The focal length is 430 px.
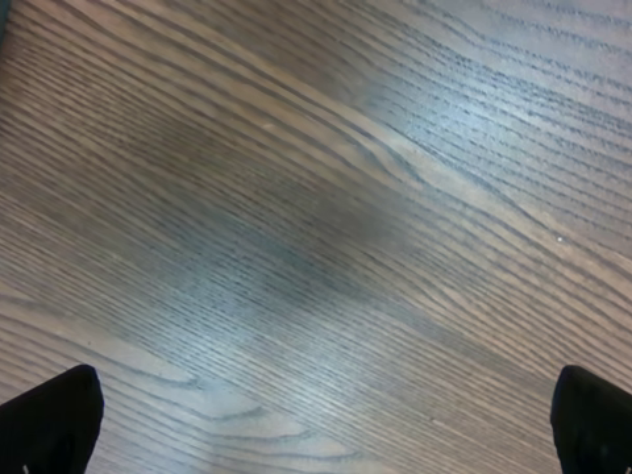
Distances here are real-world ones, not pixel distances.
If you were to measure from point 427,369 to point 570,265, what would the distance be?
8.9cm

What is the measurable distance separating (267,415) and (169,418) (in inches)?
2.27

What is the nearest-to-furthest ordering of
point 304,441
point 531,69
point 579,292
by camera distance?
point 531,69 → point 579,292 → point 304,441

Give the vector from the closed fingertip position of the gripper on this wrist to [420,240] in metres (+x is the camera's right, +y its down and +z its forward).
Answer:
(0.050, -0.032, 0.111)

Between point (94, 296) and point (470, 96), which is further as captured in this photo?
point (94, 296)

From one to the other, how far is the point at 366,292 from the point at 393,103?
0.301 ft

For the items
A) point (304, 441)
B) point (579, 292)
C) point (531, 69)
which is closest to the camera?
point (531, 69)

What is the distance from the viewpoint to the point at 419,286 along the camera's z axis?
213 millimetres

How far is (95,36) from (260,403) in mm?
199

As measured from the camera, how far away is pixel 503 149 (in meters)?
0.192

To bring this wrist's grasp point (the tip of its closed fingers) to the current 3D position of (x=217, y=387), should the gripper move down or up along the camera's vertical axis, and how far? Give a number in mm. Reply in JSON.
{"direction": "down", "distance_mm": 50}

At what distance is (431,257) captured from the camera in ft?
0.683

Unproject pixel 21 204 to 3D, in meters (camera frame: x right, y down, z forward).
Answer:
(-0.146, -0.016, 0.212)

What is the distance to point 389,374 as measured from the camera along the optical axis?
0.229 m

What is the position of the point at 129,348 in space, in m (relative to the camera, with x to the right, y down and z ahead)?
(-0.102, 0.061, 0.233)

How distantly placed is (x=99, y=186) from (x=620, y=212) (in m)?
0.248

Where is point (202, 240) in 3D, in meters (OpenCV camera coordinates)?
(-0.056, 0.002, 0.212)

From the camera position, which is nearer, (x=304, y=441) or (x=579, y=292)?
(x=579, y=292)

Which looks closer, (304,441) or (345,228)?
(345,228)

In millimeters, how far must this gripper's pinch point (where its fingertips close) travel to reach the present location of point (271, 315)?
129

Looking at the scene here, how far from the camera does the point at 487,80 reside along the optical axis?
184 mm

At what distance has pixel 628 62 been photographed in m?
0.178

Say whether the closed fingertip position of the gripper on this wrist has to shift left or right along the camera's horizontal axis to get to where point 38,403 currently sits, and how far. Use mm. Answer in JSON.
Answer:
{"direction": "left", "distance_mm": 51}

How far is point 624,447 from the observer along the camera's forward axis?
65 mm

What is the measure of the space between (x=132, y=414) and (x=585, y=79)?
0.287m

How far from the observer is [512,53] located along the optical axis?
18.0 cm

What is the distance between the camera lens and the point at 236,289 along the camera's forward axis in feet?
0.719
